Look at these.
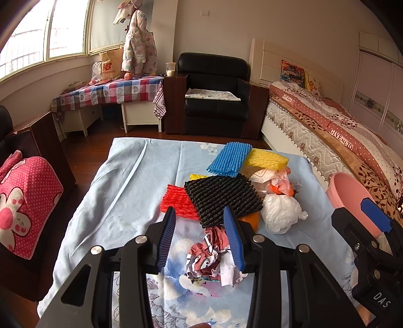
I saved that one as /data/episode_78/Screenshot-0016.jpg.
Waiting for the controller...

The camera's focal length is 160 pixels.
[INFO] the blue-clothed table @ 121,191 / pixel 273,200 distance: 10.2 inches
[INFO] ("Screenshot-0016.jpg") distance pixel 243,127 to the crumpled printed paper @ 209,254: 53.7 inches
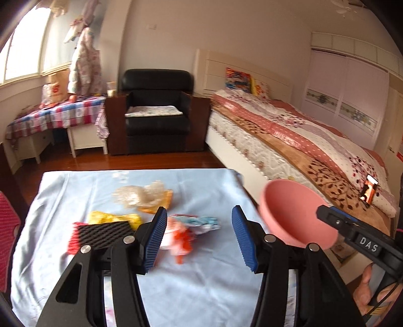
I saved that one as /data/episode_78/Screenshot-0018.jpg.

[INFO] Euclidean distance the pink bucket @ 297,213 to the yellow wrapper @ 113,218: 18.5 inches
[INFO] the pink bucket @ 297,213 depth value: 15.4 inches
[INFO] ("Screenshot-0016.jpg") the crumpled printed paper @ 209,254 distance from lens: 6.3 inches
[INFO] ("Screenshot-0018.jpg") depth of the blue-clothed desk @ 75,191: 10.5 inches
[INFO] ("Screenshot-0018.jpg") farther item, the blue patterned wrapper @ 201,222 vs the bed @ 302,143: the bed
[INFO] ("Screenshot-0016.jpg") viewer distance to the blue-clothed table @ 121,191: 10.2 inches
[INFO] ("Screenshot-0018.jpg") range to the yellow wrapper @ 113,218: 8.7 inches
